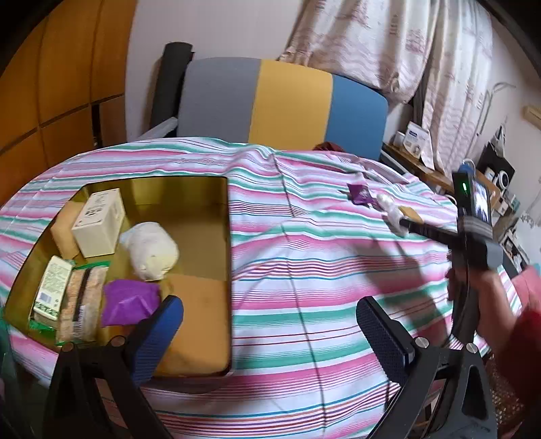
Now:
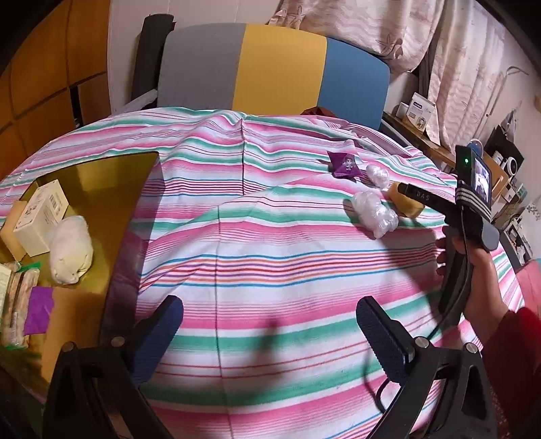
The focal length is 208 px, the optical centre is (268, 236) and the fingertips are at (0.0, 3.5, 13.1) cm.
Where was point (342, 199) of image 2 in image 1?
[362, 220]
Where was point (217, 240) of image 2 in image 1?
[286, 247]
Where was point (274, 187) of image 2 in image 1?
[313, 211]
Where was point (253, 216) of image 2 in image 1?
[307, 231]
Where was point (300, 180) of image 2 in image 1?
[331, 206]
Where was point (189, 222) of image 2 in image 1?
[260, 234]
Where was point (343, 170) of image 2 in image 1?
[360, 198]
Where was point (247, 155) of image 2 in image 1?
[286, 185]
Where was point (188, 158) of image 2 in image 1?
[240, 185]
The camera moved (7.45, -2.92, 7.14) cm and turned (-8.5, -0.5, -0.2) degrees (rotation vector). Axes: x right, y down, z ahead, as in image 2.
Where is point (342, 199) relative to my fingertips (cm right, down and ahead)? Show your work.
Same point in image 1: (362, 220)
Lens distortion: too large to triangulate
Estimated depth ≈ 28.5 cm
Right of the camera ≈ 10.6 cm
Down from the camera ≈ -5.3 cm
From the fingertips = (right, down, depth) - fingertips = (10.6, -5.3, 28.5) - (0.0, 3.5, 13.1) = (10.6, -8.8, 15.4) cm
If I closed now, would that point be between the fingertips? no
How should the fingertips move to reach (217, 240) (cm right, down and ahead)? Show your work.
Same point in image 1: (286, 247)
Lens distortion: small
Without the rotation = (286, 247) rotated by (8.5, 0.5, 0.2) degrees = (288, 216)
Parallax in x = 288 - 217 = 71 px
Pixels from centre = 288 - 268 = 20 px
Depth = (focal length · move right - pixels from centre · move ahead) / parallax = (208 · 7.45 - 20 · 7.14) / 71 = (1549.6 - 142.8) / 71 = 1406.8 / 71 = 19.8 cm
Right of the camera = (x - centre x) · depth / focal length = (217 - 268) · 19.8 / 208 = -4.9 cm
Down from the camera = (y - centre y) · depth / focal length = (240 - 236) · 19.8 / 208 = 0.4 cm
From the fingertips = (right, down, depth) - fingertips = (-4.9, 0.4, 19.8) - (0.0, 3.5, 13.1) = (-4.9, -3.1, 6.7) cm
If I closed now, would that point be between the fingertips? no
